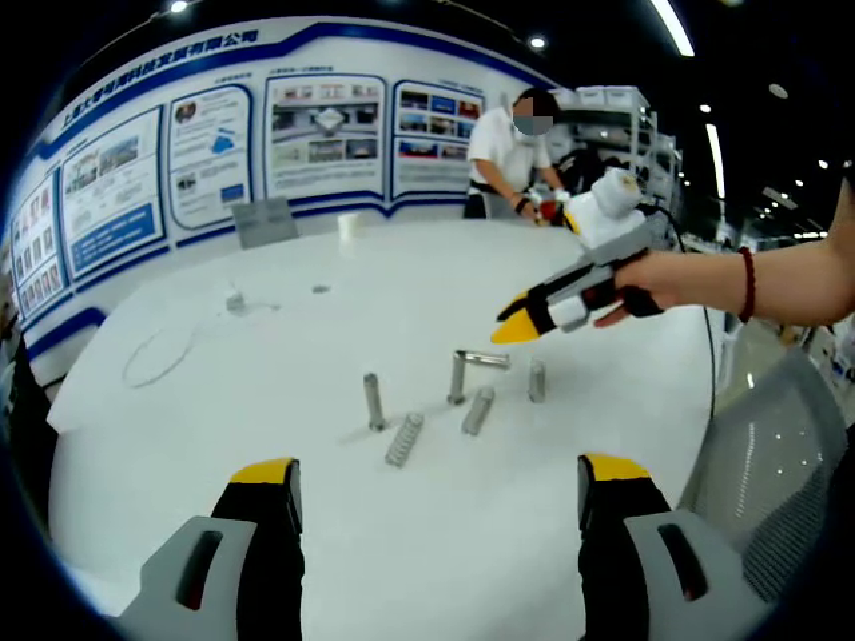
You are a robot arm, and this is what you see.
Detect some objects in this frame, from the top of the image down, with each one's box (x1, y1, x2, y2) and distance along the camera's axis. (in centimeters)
- white storage box: [545, 123, 576, 163], 208.5 cm
- white cup: [337, 212, 361, 243], 85.8 cm
- white cable: [122, 282, 281, 389], 42.0 cm
- metal pin: [446, 350, 510, 405], 26.8 cm
- metal pin: [529, 359, 546, 403], 29.4 cm
- metal pin: [363, 373, 387, 431], 23.5 cm
- metal pin: [462, 387, 494, 437], 24.0 cm
- metal pin: [385, 413, 423, 467], 22.5 cm

